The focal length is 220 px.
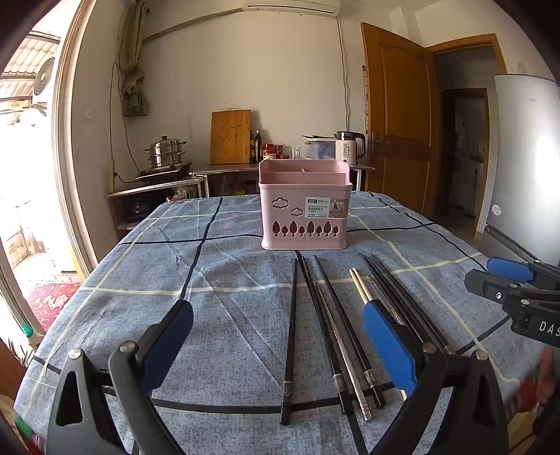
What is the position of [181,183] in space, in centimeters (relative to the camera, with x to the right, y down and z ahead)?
(-56.3, -33.6, 115.8)

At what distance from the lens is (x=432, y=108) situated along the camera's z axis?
3.933 ft

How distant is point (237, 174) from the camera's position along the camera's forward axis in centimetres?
153.4

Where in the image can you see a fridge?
(525, 157)

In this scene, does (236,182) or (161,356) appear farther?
(236,182)

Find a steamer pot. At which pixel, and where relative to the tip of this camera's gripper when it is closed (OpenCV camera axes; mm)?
[164,154], offset (-742, -608, 1077)

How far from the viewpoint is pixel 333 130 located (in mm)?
1573

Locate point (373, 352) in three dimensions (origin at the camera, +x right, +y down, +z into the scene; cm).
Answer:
(9.0, 10.4, 16.6)

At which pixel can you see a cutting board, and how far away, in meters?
[231,136], 1.468 meters

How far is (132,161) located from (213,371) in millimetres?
1796

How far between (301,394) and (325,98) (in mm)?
1876

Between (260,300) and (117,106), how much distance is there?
1.725 metres

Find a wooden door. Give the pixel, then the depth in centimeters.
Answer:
[399, 140], 131.4 centimeters

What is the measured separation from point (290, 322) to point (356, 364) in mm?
79

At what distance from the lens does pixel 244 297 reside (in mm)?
245

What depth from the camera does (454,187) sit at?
8.143 ft

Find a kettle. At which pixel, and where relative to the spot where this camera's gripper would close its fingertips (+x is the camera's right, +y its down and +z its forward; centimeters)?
[350,147], offset (46.7, -62.9, 109.1)

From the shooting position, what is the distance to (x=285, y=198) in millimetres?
320

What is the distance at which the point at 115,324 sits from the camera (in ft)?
0.606

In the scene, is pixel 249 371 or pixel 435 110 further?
pixel 435 110

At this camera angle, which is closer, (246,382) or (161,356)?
(161,356)

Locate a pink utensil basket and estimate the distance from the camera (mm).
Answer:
(304, 210), 327 mm

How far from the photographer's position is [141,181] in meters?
1.224
